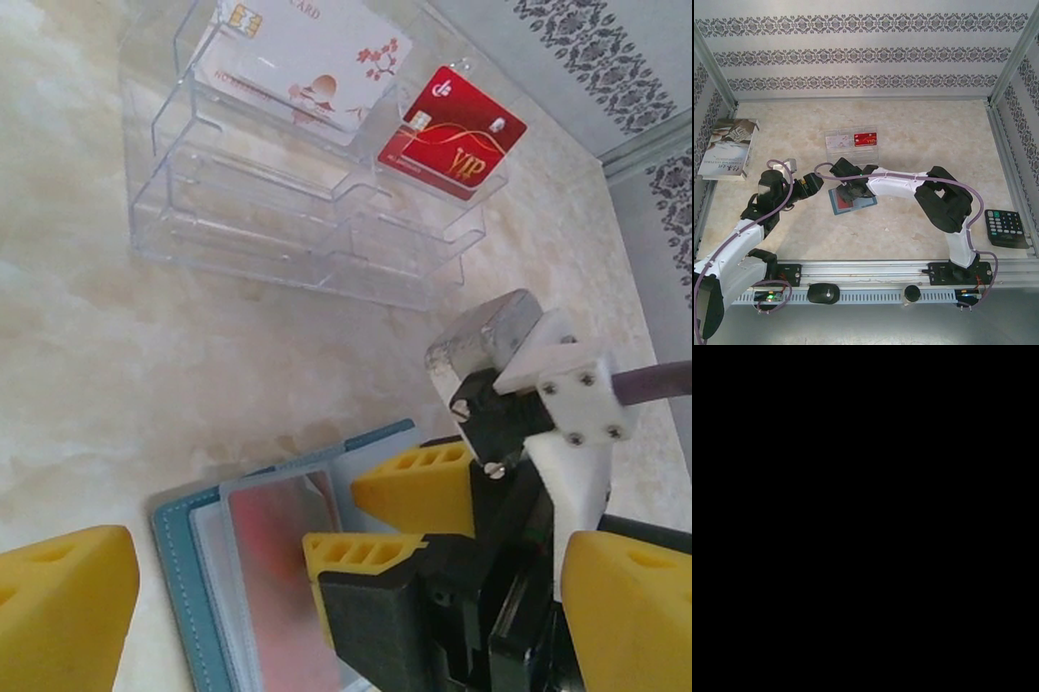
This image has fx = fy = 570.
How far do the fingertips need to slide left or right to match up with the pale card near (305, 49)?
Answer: Left 1.8 centimeters
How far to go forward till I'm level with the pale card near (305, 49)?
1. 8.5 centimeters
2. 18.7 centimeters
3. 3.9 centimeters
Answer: 2
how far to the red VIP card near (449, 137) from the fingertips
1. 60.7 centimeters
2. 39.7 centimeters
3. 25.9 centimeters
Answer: 3
